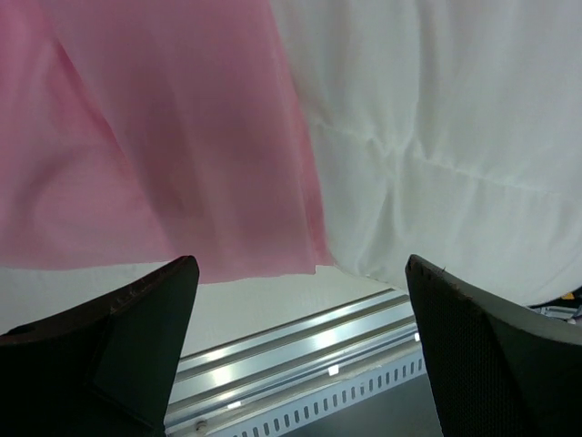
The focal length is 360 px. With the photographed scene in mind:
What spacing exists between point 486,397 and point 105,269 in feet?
0.82

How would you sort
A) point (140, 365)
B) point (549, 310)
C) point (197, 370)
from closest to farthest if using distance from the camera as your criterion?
point (140, 365) → point (197, 370) → point (549, 310)

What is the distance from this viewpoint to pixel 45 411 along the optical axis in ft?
0.22

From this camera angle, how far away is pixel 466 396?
94 mm

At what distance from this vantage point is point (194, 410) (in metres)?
0.32

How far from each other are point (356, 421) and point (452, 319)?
36.4cm

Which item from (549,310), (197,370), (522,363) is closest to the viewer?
(522,363)

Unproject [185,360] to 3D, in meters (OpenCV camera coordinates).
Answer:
(-0.094, 0.120, 0.300)

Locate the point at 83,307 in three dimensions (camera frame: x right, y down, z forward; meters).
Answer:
(-0.056, 0.023, 0.093)

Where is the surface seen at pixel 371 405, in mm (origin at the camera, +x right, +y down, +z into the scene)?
(87, 213, 403)

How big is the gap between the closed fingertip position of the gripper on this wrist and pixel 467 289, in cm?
6.6

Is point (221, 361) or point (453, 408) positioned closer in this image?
point (453, 408)

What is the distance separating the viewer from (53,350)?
0.07 metres

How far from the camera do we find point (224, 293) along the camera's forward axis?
0.961ft

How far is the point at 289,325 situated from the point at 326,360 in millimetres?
66

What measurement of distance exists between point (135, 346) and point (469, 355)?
90 millimetres

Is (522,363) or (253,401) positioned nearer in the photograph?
(522,363)

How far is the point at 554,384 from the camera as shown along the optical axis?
0.06m

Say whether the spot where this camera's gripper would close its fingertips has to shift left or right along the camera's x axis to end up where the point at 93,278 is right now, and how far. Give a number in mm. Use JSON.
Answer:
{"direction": "left", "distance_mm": 146}

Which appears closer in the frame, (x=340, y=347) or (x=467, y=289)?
(x=467, y=289)

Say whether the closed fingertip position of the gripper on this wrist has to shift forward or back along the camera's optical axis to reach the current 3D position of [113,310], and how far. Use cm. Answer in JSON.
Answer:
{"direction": "back", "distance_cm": 6.0}

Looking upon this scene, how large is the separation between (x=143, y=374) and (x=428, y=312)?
0.306 feet

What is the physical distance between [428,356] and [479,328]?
42 mm

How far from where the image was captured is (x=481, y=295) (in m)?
0.10

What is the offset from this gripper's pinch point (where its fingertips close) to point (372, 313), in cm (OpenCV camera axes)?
(7.7, 7.7, 21.1)

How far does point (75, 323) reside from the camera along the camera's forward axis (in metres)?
0.08

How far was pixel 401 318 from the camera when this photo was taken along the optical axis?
14.87 inches
